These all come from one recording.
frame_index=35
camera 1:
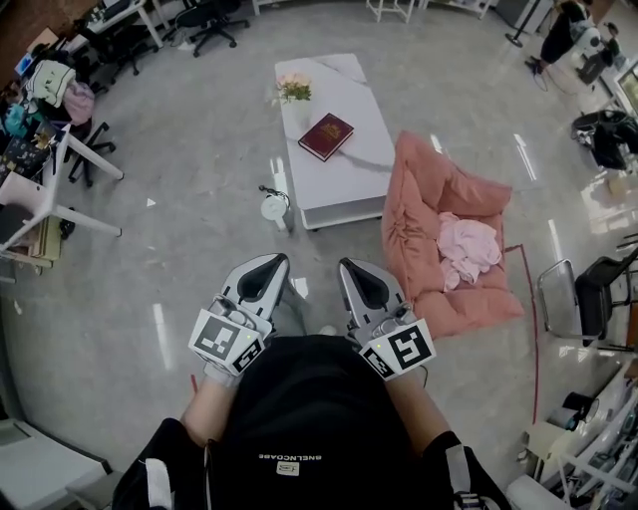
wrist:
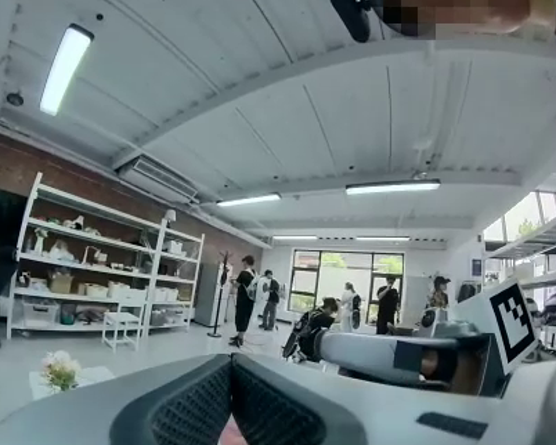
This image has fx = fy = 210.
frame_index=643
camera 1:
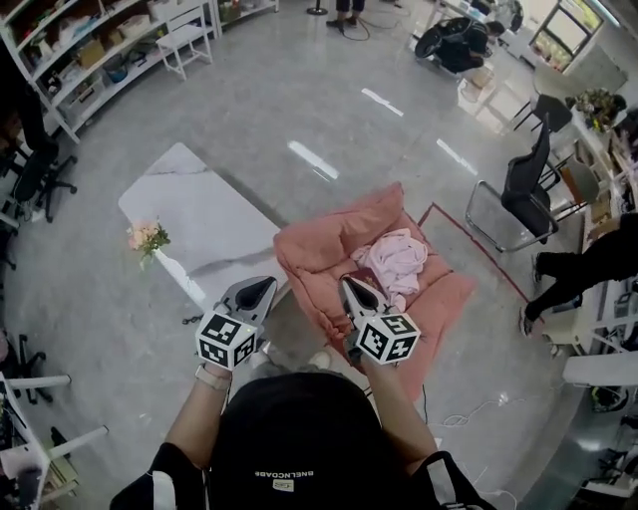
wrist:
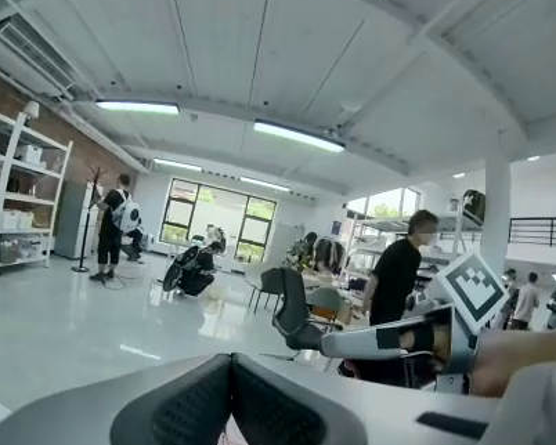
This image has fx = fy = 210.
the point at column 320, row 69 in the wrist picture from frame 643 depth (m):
2.31
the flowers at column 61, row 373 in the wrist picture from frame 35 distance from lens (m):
0.36
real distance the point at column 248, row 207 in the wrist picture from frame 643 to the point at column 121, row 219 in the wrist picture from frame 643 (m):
3.23
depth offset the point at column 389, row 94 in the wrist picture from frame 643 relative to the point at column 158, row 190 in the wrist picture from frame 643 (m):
-2.48
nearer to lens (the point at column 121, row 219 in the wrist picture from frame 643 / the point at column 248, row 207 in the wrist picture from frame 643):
point at column 121, row 219 in the wrist picture from frame 643
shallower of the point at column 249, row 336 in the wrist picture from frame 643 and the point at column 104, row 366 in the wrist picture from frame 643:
point at column 104, row 366 in the wrist picture from frame 643
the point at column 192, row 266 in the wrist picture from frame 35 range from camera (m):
4.34
